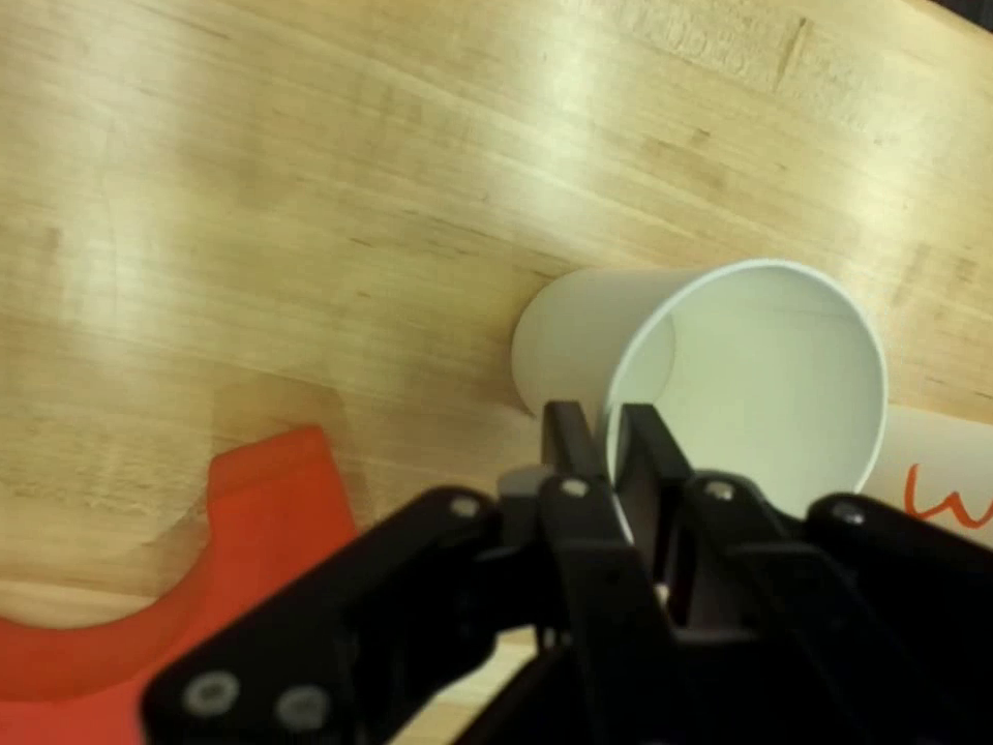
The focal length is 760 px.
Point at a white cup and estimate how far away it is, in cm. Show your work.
Location: (740, 345)
Opposite edges: (518, 324), (884, 410)
Apparent size = sqrt((884 - 518)^2 + (410 - 324)^2) = 376 px
True size ≈ 10.3 cm
Depth = focal length * true size / apparent size = 760 * 10.3 / 376 = 20.8 cm
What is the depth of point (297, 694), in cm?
8.3
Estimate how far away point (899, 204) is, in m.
0.28
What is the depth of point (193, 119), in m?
0.21
